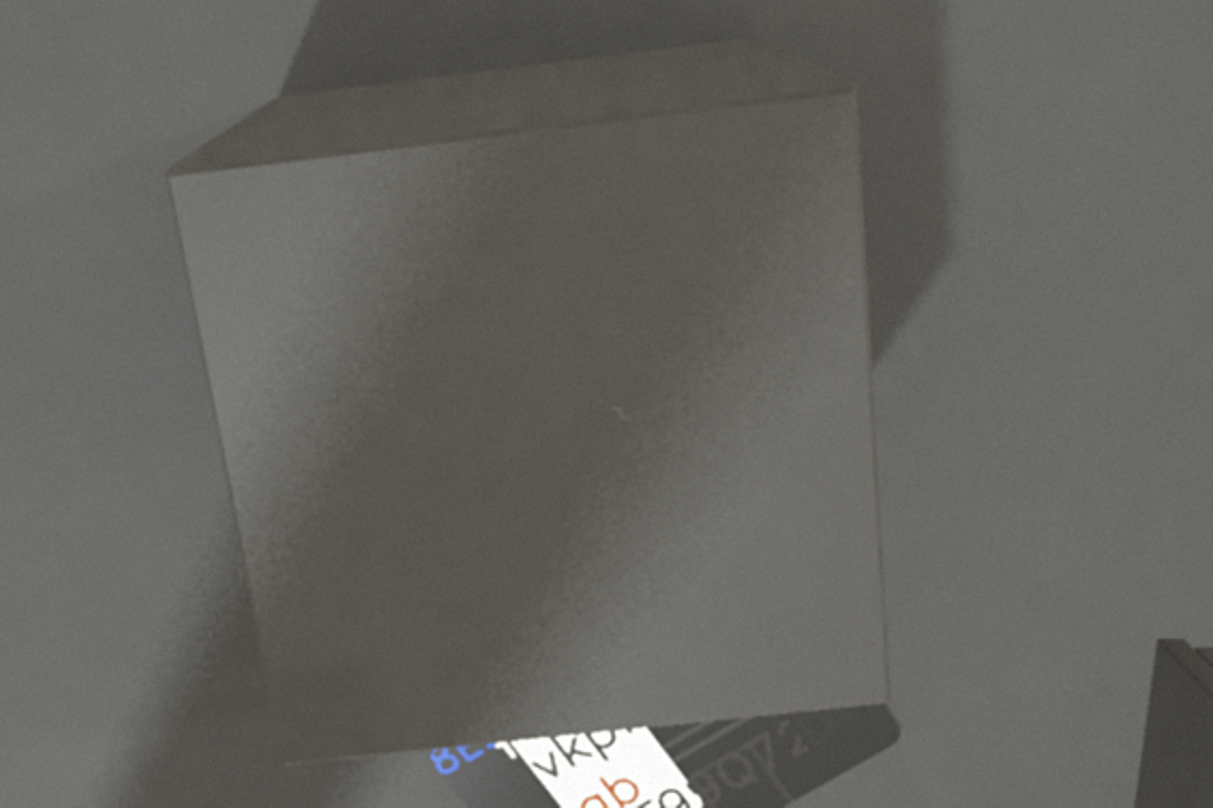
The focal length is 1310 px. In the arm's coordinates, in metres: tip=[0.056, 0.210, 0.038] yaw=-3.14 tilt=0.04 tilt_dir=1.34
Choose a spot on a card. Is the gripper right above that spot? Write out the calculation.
Card: at (674, 764)
Spot straight below the gripper: (526, 429)
Error right in the image ≈ 0.032 m
Error up in the image ≈ -0.105 m
Image right, in the arm's axes = (cos(yaw), sin(yaw)) = (cos(-3.14), sin(-3.14)) = (-1.000, -0.002)
Image up, in the arm's axes = (-sin(yaw), cos(yaw)) = (0.002, -1.000)
Move = error right * image right + error up * image up = 0.032 * (-1.000, -0.002) + (-0.105) * (0.002, -1.000) = (-0.032, 0.105) m
New position = tip + move = (0.056, 0.210) + (-0.032, 0.105) = (0.024, 0.315) m
Distance to move = sqrt((-0.032)^2 + 0.105^2) = 0.110 m
Lined up (within 0.02 m)? 0.110 >= 0.02, so no
